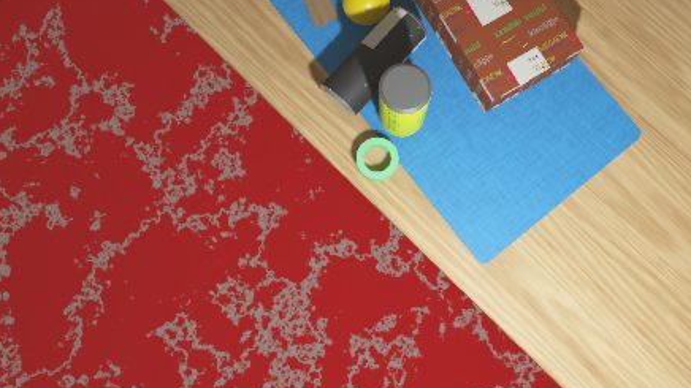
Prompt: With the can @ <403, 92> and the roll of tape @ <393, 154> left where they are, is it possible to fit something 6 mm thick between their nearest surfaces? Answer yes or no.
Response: yes

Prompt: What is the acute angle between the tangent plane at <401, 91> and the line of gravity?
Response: 90°

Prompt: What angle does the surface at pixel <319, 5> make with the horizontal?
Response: 0°

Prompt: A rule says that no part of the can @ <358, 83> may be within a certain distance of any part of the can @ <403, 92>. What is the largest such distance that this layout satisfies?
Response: 10 mm

